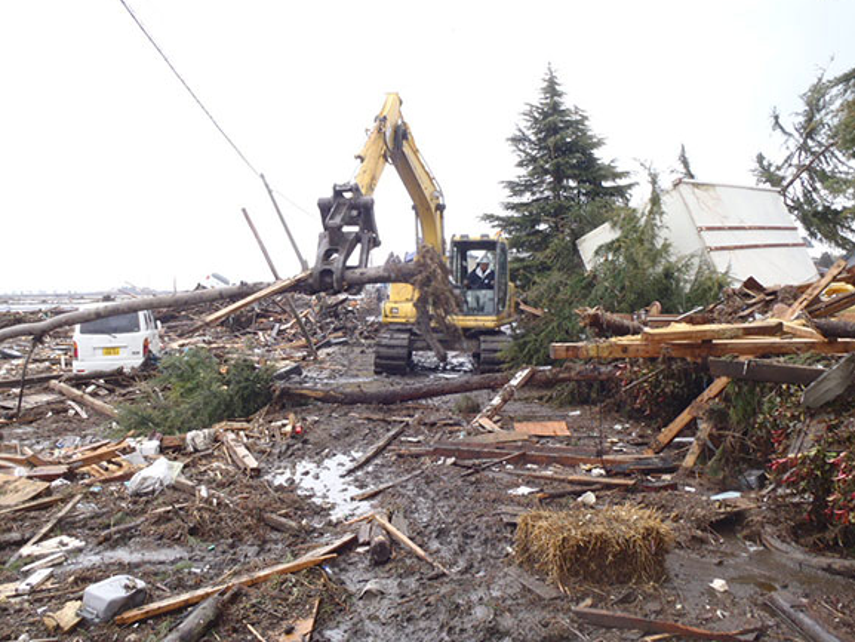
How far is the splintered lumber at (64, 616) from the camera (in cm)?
367.8
